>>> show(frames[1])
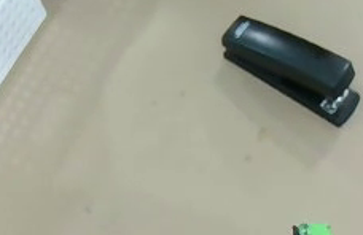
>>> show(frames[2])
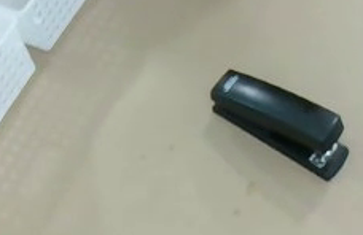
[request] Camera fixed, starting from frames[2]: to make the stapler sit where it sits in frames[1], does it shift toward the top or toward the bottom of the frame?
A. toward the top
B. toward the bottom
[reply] A
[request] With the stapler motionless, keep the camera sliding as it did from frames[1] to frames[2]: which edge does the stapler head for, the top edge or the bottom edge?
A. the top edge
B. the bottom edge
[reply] B
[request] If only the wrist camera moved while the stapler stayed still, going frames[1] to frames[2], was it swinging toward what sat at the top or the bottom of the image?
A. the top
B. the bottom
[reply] A
